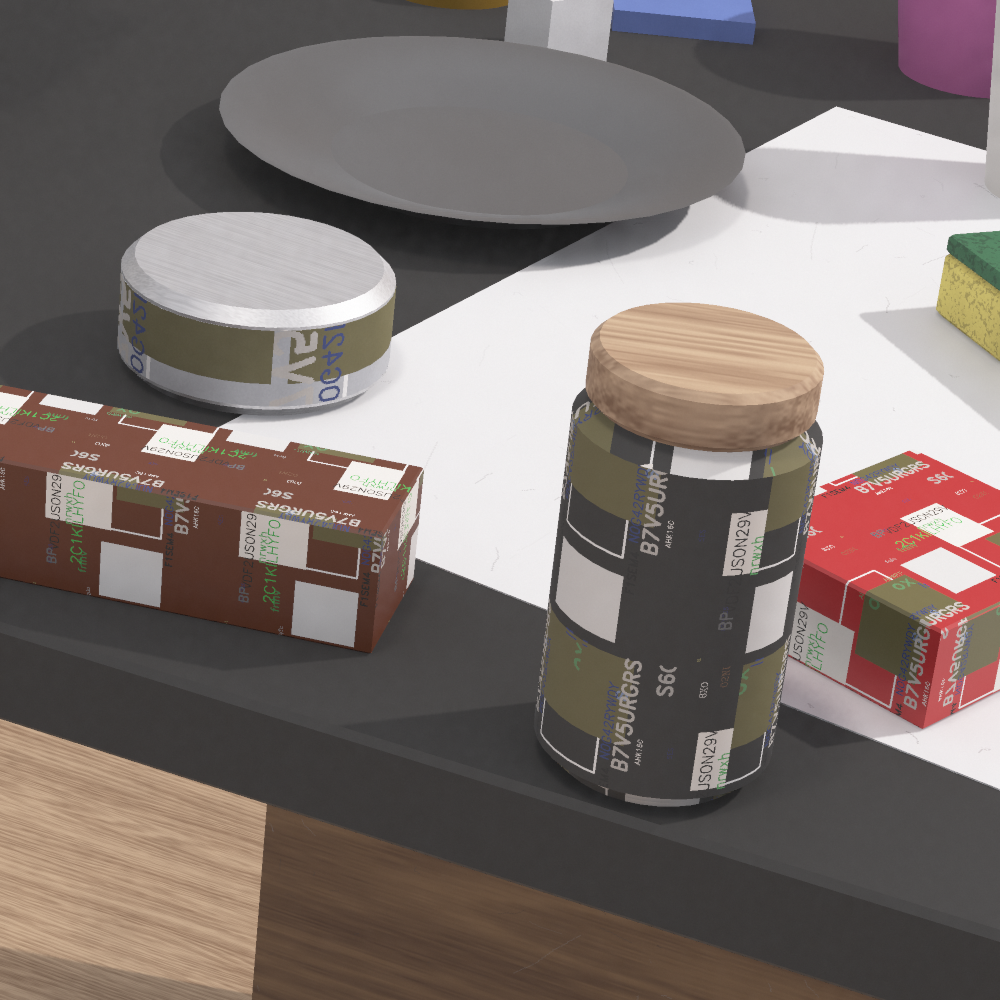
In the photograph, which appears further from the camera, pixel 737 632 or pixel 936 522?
pixel 936 522

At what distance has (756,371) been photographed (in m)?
0.71

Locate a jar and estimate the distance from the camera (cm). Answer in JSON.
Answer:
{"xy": [679, 552], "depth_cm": 71.5}

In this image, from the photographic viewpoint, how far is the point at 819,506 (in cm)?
84.2

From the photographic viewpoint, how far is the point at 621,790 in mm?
746

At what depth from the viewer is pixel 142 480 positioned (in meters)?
0.80

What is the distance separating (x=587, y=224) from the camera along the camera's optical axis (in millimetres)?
1095

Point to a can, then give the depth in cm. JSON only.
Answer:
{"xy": [255, 313], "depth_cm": 91.0}

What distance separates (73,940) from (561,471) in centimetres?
133.6

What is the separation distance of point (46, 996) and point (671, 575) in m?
1.47

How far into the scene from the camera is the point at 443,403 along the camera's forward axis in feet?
3.11

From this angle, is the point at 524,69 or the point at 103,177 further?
the point at 524,69

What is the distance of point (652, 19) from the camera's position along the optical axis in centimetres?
129.2

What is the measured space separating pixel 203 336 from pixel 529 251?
18.7 cm

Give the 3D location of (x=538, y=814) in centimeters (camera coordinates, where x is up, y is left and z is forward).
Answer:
(-7.8, -1.0, 75.7)

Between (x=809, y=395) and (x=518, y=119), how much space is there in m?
0.48

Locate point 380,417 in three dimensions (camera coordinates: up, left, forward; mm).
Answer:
(25, 36, 934)

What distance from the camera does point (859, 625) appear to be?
2.639 feet

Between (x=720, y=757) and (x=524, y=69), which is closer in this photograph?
(x=720, y=757)
